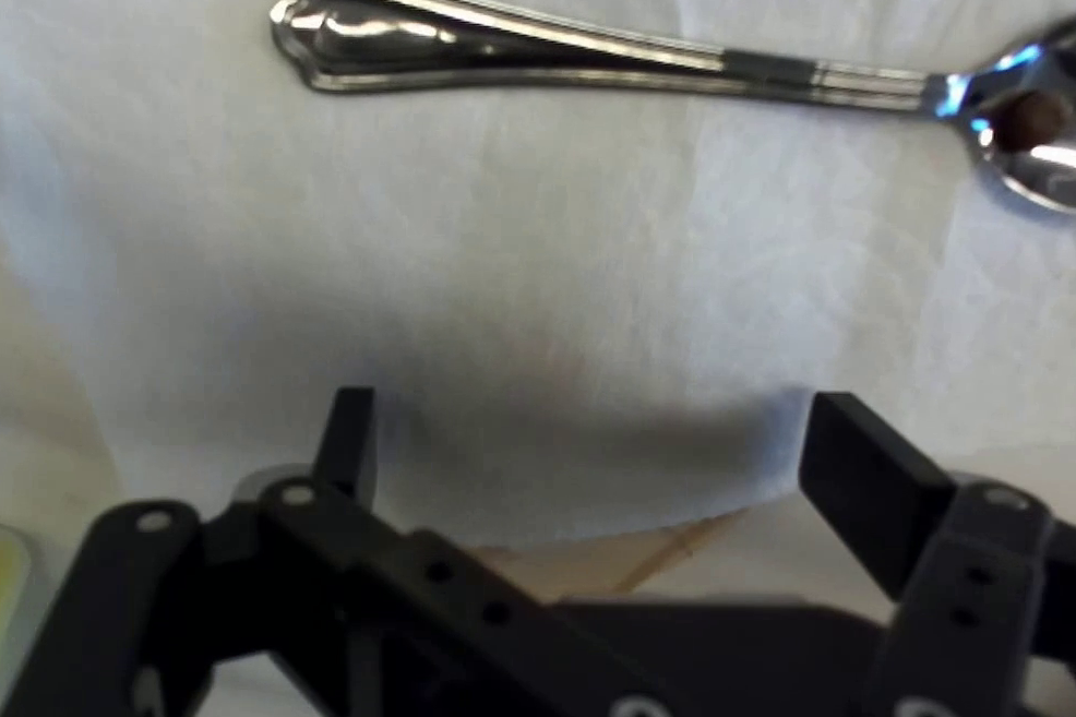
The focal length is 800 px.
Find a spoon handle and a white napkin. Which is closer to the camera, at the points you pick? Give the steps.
Spoon handle: at (380, 33), depth ≈ 12.9 cm
White napkin: at (598, 267), depth ≈ 15.0 cm
Depths: 12.9 < 15.0
Answer: spoon handle
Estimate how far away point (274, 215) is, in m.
0.145
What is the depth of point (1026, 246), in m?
0.148
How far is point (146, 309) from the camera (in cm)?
15.4
